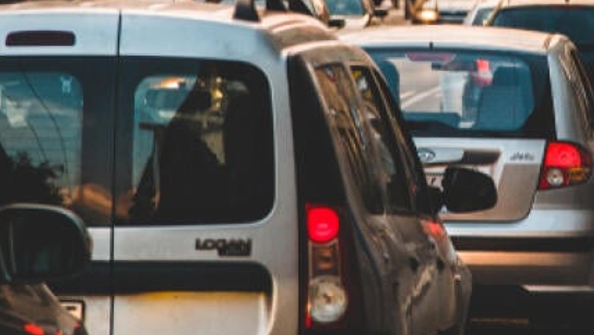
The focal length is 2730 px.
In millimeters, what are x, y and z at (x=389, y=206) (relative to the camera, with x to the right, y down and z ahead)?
(264, 111, 7828)

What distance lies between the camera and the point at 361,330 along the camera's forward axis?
7004 millimetres

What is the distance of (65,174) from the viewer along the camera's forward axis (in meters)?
7.18

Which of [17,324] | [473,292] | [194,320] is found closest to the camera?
[17,324]

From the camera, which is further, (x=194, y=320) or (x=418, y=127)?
(x=418, y=127)

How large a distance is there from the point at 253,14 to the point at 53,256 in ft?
7.82

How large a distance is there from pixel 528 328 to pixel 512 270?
5.30ft

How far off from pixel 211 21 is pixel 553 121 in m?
5.66

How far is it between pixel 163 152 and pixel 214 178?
152 millimetres

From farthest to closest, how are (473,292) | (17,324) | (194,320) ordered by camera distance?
(473,292) → (194,320) → (17,324)

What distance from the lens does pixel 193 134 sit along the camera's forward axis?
278 inches

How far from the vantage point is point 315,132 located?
7032mm

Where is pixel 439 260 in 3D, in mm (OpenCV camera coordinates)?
(437, 285, 8408)

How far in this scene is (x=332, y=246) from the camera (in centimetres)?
700

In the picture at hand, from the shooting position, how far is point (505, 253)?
1240 cm

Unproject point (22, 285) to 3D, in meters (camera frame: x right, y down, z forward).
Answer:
(-0.53, 0.23, 5.27)

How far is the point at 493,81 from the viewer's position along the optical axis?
42.2 feet

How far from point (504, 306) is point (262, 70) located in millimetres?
5523

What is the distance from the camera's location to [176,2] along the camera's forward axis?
25.7ft

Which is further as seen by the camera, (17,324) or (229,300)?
(229,300)

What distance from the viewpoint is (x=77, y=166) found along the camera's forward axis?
7148 mm

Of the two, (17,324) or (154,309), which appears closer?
(17,324)

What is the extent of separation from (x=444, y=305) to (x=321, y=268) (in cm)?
143
